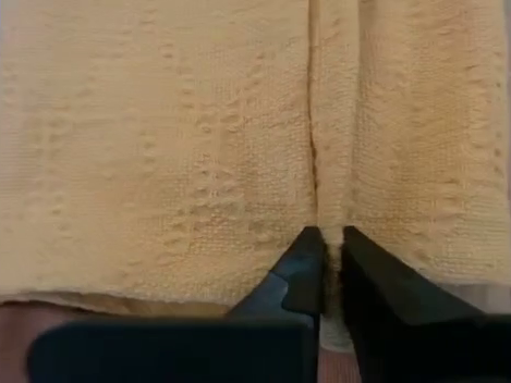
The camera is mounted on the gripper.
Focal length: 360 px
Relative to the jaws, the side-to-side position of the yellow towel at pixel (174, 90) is 2.2 inches left.
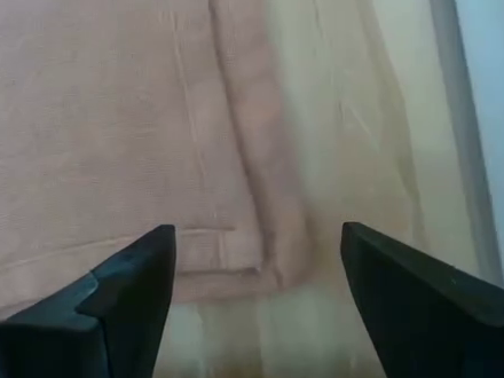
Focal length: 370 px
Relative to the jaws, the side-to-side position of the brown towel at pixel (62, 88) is 3.0 inches left.
